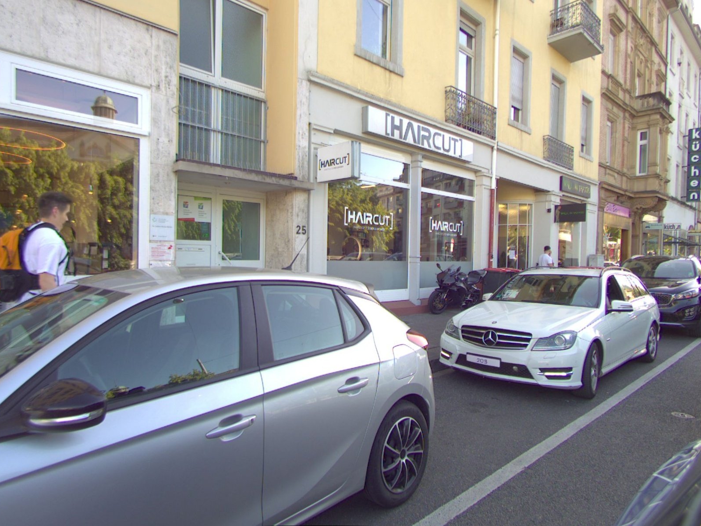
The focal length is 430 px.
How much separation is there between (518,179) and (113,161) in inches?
452

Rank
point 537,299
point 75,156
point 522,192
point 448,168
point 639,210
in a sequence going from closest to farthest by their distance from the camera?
point 537,299
point 75,156
point 448,168
point 522,192
point 639,210

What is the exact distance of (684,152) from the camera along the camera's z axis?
30479 mm

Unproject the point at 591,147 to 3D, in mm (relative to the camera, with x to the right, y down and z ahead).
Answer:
(9701, -4521, 18365)

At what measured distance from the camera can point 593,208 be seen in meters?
18.4

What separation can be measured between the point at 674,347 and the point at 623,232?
15.4 m

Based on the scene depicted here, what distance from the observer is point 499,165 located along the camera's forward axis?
12870 millimetres

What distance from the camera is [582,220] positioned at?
18.5 meters

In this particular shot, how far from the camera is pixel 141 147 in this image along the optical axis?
578 centimetres

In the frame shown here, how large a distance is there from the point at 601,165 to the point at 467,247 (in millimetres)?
10268

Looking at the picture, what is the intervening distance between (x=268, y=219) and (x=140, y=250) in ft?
9.23

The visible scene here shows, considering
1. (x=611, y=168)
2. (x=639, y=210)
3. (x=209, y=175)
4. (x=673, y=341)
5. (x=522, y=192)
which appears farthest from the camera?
(x=639, y=210)

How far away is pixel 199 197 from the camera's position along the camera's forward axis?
723 centimetres

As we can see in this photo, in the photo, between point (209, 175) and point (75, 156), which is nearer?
point (209, 175)

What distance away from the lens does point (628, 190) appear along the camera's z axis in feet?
69.1

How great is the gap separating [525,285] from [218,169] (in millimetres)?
5218

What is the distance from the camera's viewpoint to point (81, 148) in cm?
884

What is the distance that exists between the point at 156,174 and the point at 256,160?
9.19 feet

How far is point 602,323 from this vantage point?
540cm

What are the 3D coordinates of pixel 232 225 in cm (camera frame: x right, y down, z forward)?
(-256, -78, 924)

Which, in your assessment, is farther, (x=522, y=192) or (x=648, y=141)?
(x=648, y=141)

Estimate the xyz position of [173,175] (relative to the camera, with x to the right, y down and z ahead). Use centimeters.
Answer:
(-255, -120, 605)

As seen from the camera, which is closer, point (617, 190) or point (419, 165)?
point (419, 165)
